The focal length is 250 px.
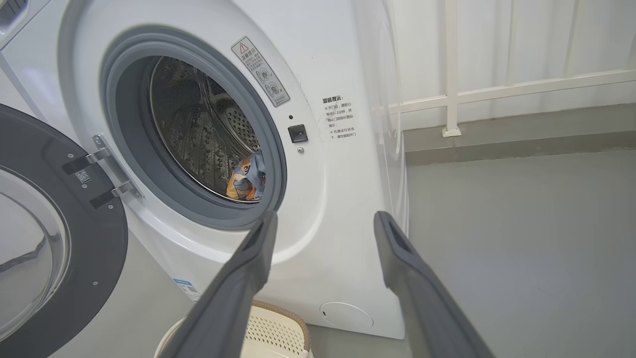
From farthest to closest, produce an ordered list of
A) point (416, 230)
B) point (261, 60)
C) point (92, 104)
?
point (416, 230) → point (92, 104) → point (261, 60)

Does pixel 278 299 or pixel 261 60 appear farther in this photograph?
pixel 278 299

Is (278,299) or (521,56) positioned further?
(521,56)

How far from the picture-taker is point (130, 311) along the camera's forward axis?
0.734 metres

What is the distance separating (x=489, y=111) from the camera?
1.018 m

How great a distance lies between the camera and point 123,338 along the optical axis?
2.115 ft

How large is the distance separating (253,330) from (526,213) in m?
0.763

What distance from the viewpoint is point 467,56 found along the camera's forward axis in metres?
0.896

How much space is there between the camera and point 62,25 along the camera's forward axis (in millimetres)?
299

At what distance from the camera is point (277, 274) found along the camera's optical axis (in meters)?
0.447

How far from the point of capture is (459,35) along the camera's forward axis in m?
0.866

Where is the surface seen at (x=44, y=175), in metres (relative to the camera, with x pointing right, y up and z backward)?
(-0.419, 0.007, -0.359)

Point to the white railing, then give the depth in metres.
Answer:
[449,75], 0.908 metres

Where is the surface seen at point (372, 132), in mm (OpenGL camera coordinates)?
(59, 50, -258)

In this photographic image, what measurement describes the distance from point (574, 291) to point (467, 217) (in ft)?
0.933

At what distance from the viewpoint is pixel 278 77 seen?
269 mm

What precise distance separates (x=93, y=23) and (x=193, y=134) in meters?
0.329

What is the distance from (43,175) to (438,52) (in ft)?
3.707
